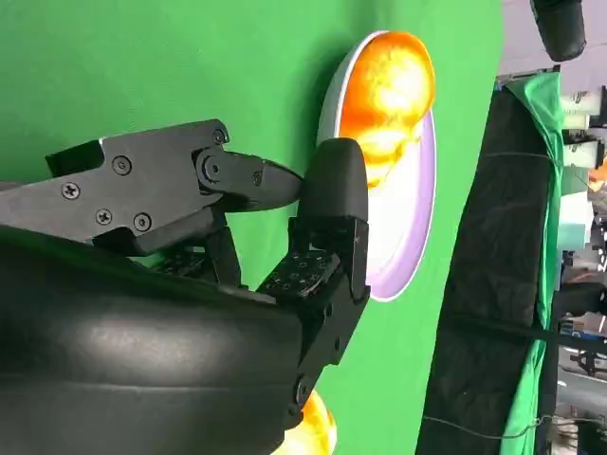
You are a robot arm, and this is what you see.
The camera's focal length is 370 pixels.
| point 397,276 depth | 34.0 cm |
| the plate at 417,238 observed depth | 36.7 cm |
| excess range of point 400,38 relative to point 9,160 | 12.7 cm |
